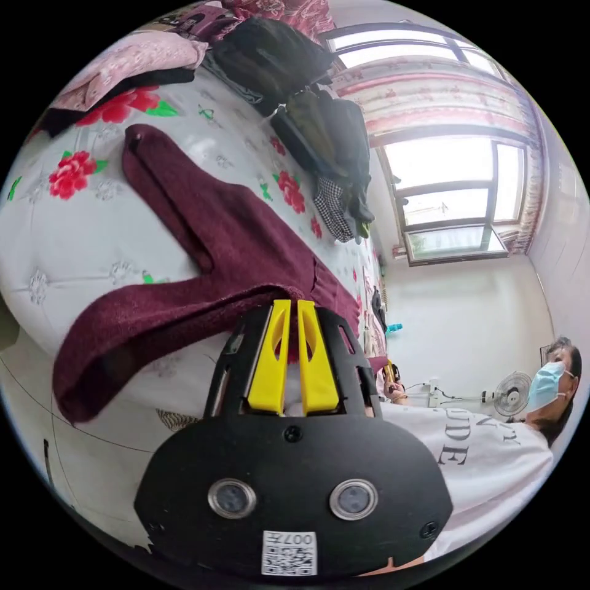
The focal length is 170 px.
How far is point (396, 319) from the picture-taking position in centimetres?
198.2

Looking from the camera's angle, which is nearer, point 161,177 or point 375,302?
point 161,177

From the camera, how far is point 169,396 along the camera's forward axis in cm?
16.6

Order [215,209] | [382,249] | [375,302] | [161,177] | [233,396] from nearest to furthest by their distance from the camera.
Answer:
[233,396]
[161,177]
[215,209]
[375,302]
[382,249]

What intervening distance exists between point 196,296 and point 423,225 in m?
2.73

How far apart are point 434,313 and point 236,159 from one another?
238.0 centimetres

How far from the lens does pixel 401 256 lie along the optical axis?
2021mm

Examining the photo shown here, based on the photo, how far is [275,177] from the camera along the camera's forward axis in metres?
0.41

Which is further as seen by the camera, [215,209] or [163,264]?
[215,209]

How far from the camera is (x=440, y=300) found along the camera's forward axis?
1731 millimetres

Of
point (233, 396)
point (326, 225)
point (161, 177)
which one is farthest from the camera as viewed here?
point (326, 225)

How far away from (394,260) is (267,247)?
2.48 m

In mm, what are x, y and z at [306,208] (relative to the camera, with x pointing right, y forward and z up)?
(36, 535, 309)

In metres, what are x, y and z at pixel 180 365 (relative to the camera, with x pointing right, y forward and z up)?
(-0.151, 0.186, -0.086)

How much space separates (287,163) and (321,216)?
0.24m

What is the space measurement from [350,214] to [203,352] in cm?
62.9

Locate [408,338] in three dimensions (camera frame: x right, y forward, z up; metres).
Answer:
(1.355, 1.793, -0.463)

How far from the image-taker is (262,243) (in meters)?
0.31

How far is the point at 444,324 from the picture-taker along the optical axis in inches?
62.78

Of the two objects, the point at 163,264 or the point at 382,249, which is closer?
the point at 163,264

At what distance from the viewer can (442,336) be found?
155.0cm

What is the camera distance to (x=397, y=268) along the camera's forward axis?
7.491ft

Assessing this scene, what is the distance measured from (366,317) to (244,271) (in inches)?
40.94
